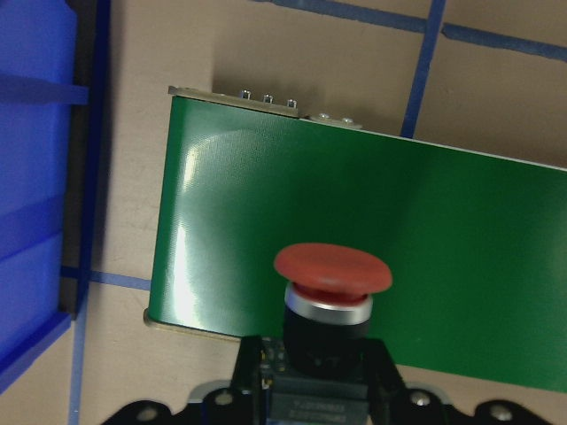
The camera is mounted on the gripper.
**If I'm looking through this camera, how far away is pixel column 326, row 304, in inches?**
5.4 inches from the camera.

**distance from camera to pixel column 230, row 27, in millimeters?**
303 millimeters.

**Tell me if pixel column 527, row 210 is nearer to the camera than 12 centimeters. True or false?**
False.

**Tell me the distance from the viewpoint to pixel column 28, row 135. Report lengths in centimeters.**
Somewhere near 26.9 centimeters.

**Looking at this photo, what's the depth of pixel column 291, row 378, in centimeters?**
Roughly 13.4 centimeters from the viewpoint.

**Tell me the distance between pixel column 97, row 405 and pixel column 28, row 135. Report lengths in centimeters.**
Somewhere around 25.5 centimeters.

